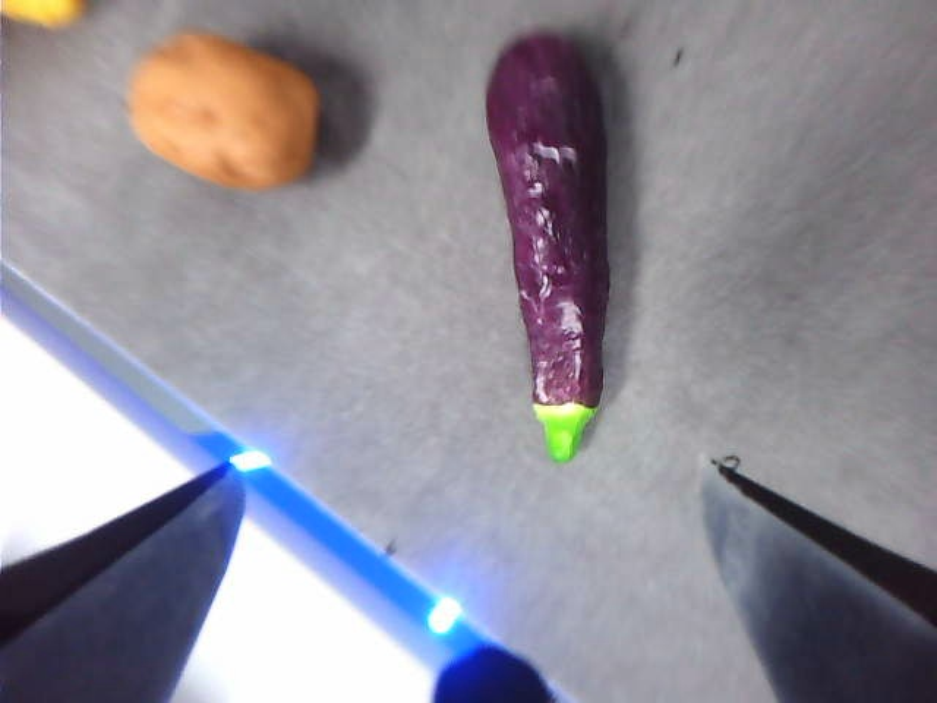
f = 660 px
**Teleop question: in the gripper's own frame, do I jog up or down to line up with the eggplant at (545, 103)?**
Up

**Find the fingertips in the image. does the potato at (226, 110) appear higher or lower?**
Higher

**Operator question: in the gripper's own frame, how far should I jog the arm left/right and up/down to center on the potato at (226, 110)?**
Left by 10.2 cm; up by 6.5 cm

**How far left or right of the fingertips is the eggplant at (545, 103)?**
Right by 2.4 cm

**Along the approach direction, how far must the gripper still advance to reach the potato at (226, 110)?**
16.9 cm

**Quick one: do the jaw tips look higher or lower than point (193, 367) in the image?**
Lower

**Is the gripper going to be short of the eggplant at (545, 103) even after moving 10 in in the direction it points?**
No

